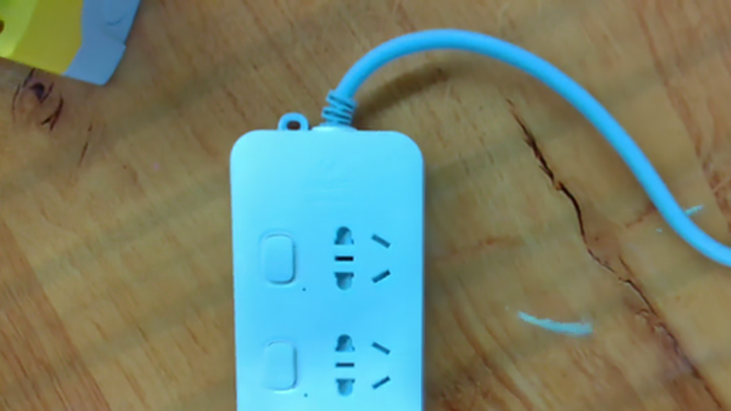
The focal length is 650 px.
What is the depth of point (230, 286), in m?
0.283
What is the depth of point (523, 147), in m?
0.273
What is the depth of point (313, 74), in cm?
27.2
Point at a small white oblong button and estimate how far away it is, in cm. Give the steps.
Location: (280, 262)
Opposite edges: (277, 234), (277, 283)
Span in pixels = 283 − 234 = 49 px
Physical span ≈ 1.9 cm
Depth = focal length × physical span / span in pixels = 650 × 1.9 / 49 = 25.2 cm
